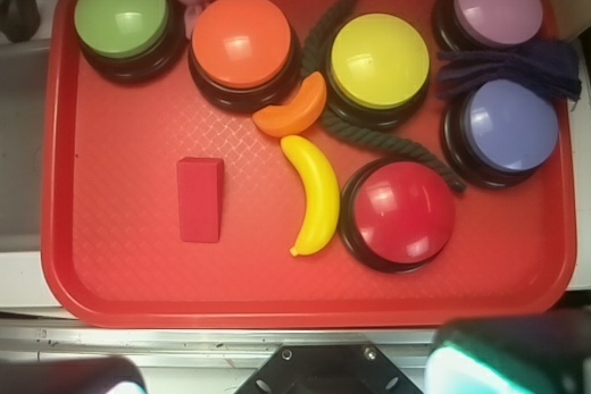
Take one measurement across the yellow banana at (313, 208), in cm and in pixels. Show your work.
True span ~ 8.2 cm
Endpoints: (307, 139), (317, 251)
Apparent span = sqrt((317 - 307)**2 + (251 - 139)**2) = 112 px
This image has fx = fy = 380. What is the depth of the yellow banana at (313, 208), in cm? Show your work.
Distance = focal length * true span / apparent span = 380 * 8.2 / 112 = 27.8 cm
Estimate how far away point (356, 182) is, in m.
0.273
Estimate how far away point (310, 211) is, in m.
0.273
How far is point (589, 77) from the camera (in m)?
0.307
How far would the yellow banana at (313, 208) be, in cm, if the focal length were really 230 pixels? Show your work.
Distance = focal length * true span / apparent span = 230 * 8.2 / 112 = 16.8 cm
